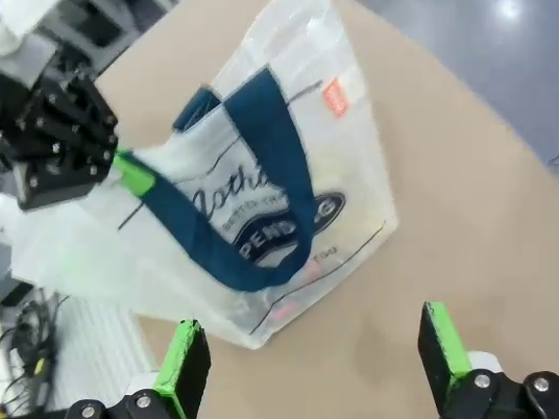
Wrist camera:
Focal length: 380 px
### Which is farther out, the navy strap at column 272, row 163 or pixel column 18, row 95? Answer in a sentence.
It would be the navy strap at column 272, row 163.

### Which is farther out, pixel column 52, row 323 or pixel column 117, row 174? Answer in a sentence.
It would be pixel column 52, row 323.

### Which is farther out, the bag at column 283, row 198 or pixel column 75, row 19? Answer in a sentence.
It would be pixel column 75, row 19.

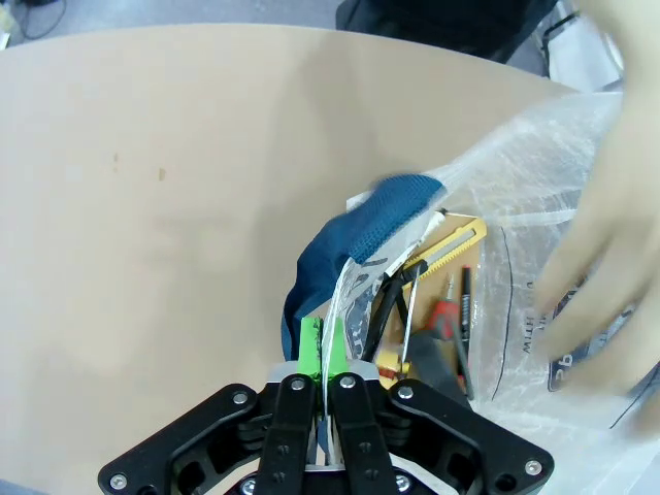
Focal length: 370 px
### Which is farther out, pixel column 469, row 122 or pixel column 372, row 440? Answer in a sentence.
It would be pixel column 469, row 122.

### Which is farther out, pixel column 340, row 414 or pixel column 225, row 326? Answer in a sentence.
It would be pixel column 225, row 326.

